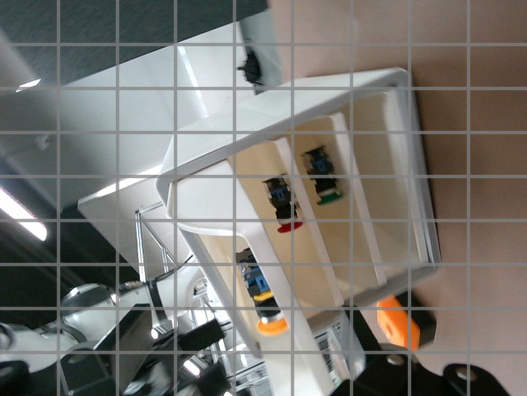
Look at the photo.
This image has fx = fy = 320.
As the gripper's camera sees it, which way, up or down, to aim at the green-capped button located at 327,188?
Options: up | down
up

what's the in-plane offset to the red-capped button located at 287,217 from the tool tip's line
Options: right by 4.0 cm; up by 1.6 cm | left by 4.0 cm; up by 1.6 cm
right by 4.0 cm; up by 1.6 cm

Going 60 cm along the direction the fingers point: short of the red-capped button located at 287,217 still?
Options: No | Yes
No

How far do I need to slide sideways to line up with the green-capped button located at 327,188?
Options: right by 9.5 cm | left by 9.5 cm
right by 9.5 cm

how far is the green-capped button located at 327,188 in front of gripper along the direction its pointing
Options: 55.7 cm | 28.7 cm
28.7 cm

